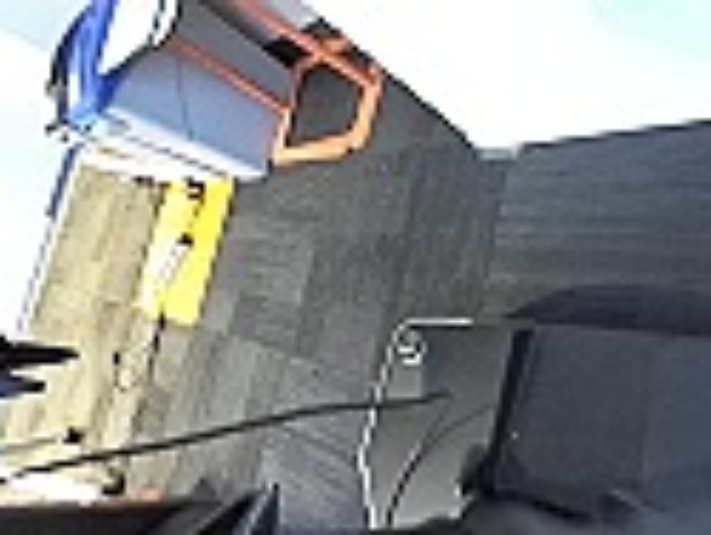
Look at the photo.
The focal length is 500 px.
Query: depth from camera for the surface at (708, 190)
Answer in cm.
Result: Depth: 84.7 cm.
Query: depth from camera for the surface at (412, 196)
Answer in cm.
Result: Depth: 133.2 cm.
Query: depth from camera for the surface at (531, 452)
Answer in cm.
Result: Depth: 68.5 cm.
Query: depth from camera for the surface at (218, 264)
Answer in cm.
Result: Depth: 195.2 cm.
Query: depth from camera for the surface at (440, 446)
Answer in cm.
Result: Depth: 75.3 cm.
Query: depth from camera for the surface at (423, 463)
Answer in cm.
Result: Depth: 75.7 cm.
